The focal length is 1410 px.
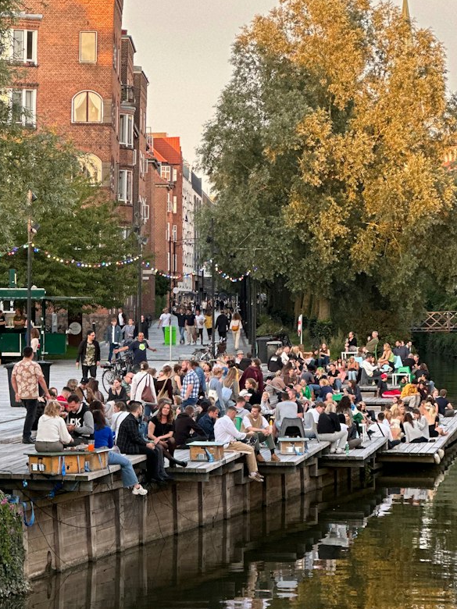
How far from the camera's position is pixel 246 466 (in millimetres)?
26598

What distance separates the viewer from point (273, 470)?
2668cm

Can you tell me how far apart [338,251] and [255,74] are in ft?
25.7

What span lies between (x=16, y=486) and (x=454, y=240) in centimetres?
3783

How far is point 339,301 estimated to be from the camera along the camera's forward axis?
55780 millimetres

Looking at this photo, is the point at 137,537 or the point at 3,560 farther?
the point at 137,537

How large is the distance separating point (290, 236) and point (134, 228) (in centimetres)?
715

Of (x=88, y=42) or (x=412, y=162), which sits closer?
(x=412, y=162)

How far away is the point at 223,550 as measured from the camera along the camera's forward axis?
2400 centimetres

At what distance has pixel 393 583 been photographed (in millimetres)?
21141

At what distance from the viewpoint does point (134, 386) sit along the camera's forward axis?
2672 cm

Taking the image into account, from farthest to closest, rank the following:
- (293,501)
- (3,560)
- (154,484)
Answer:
(293,501)
(154,484)
(3,560)

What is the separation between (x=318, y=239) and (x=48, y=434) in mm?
33975

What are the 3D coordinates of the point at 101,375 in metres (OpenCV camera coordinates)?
(-3.47, 1.93, 38.48)

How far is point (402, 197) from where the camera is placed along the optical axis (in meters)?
52.0

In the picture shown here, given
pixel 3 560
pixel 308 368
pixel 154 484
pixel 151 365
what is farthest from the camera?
pixel 151 365

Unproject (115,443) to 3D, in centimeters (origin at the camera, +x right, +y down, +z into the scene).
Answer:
(-170, 209, 2121)

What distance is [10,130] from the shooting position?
71.7 feet

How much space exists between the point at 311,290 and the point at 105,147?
47.4 ft

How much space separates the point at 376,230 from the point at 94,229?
10654 mm

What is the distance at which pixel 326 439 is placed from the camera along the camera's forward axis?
1168 inches

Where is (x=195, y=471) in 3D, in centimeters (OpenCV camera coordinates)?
(-53, 269, 2271)

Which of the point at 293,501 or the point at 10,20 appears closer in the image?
the point at 10,20
